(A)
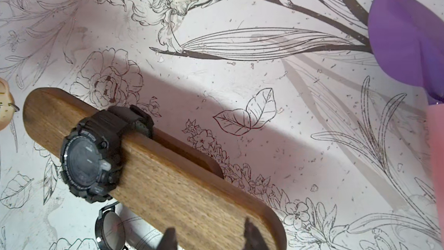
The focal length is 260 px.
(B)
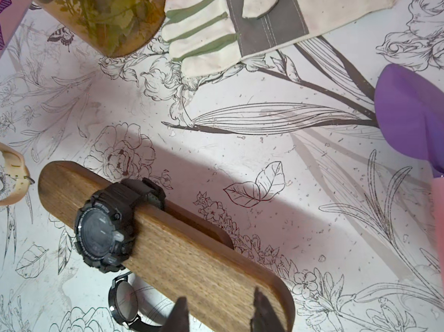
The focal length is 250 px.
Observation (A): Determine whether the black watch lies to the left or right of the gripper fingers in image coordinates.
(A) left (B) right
(A)
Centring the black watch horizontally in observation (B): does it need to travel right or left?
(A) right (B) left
(A)
